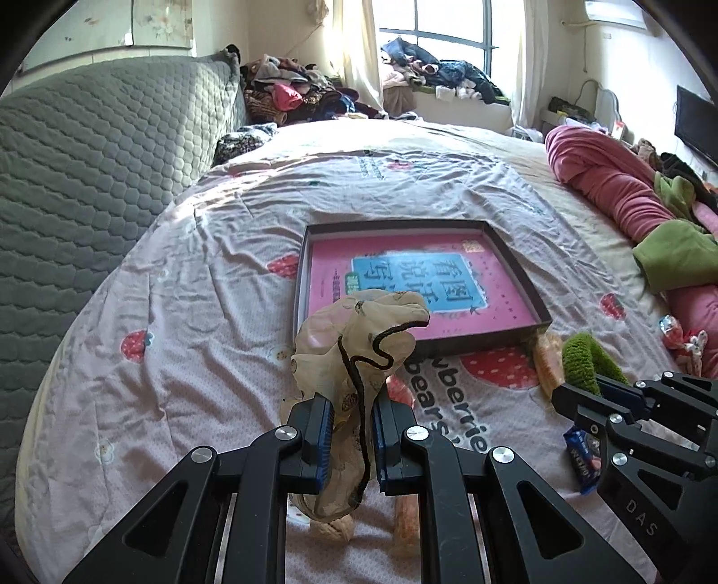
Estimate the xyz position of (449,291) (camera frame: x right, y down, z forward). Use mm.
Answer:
(126, -22, 355)

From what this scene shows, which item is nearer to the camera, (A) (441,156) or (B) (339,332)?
(B) (339,332)

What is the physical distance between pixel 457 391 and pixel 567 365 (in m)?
0.150

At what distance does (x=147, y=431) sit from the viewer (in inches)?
8.48

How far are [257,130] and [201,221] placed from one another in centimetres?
87.6

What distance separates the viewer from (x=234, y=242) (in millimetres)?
448

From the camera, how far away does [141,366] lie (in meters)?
0.269

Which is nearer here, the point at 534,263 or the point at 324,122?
the point at 534,263

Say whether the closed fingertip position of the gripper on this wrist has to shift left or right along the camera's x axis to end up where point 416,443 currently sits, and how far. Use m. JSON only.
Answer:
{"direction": "right", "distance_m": 0.019}

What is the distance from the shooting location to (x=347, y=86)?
176.9 centimetres

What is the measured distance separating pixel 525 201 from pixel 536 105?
2.747 m

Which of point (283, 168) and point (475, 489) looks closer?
point (475, 489)

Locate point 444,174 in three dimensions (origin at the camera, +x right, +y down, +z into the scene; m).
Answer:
(0.229, -0.342, 0.627)

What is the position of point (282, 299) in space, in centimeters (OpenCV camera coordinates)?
(-9.6, -1.1, 35.9)

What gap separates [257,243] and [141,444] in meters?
0.355

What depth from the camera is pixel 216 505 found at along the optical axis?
56 mm

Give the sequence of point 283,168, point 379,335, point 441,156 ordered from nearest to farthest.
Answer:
point 379,335 < point 283,168 < point 441,156

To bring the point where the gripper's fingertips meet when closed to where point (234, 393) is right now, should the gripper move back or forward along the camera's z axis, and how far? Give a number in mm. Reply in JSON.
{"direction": "forward", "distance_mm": 130}

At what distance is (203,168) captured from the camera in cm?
85.4

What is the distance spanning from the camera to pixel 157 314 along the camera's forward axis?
1.087 ft

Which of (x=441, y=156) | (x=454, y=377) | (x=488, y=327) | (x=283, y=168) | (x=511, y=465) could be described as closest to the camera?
(x=511, y=465)

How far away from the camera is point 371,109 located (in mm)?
1744

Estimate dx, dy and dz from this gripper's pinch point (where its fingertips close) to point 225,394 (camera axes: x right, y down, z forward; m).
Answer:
(-0.136, 0.055, 0.129)

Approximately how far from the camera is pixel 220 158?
3.100 feet

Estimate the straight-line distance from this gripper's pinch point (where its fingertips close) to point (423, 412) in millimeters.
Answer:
152

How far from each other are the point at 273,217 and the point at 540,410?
20.47 inches

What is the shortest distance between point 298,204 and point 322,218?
0.080 metres
